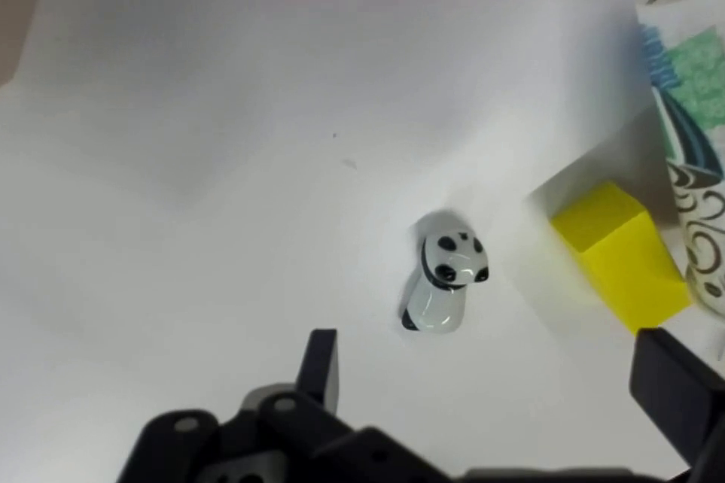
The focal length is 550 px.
How much distance separates the camera from the yellow block located at 607,228? Answer in a sentence.
It's about 0.217 metres away.
how long is the yellow block located at 607,228
Tell me briefly.
Roughly 0.067 metres.
